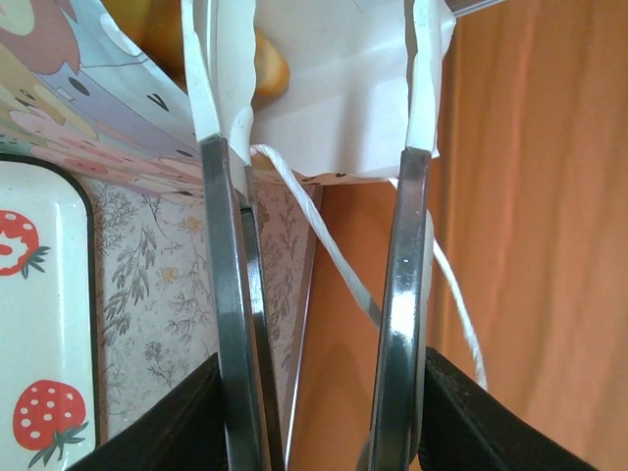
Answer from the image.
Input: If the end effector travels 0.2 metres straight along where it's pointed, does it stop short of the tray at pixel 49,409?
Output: No.
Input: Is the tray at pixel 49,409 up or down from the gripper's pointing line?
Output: Down.
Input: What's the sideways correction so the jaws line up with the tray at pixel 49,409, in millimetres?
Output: Left: 204 millimetres.
